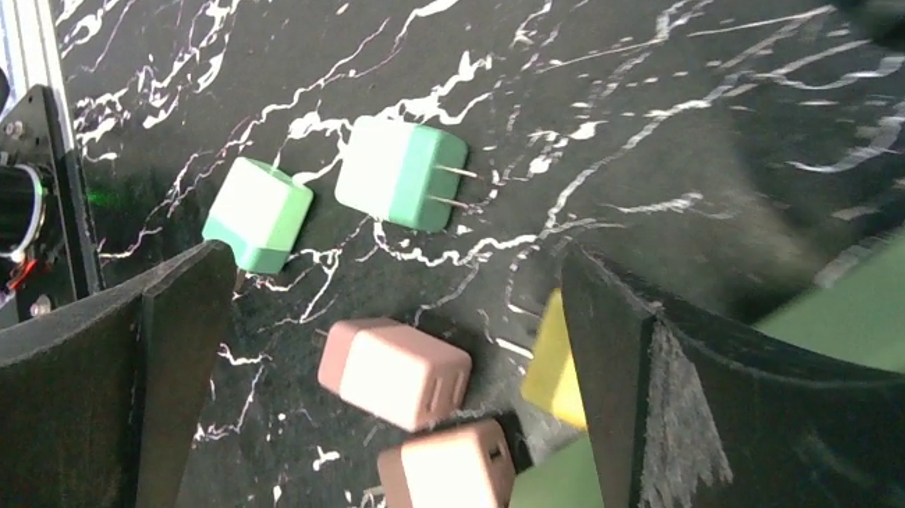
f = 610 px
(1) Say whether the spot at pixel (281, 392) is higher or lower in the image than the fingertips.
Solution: lower
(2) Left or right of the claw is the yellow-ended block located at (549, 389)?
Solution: right
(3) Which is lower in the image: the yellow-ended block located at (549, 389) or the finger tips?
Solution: the yellow-ended block located at (549, 389)
